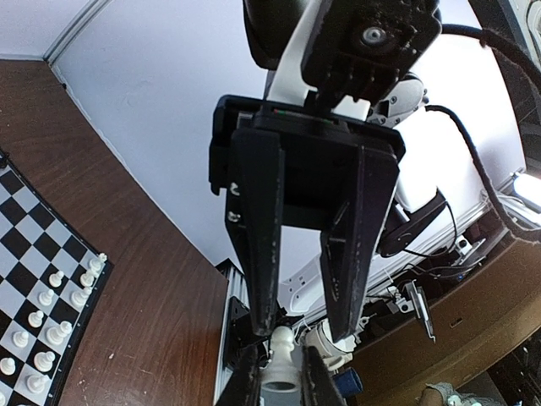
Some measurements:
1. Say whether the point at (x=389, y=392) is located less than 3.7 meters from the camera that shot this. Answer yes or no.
Yes.
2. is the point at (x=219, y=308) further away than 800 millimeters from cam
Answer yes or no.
No.
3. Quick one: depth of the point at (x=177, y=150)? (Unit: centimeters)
That's 60.7 centimeters.
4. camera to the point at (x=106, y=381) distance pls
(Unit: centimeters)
It's about 25.0 centimeters away.
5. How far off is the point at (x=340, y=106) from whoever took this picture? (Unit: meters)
Roughly 0.137 meters.
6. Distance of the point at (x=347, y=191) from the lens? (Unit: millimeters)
It's 129 millimeters away.
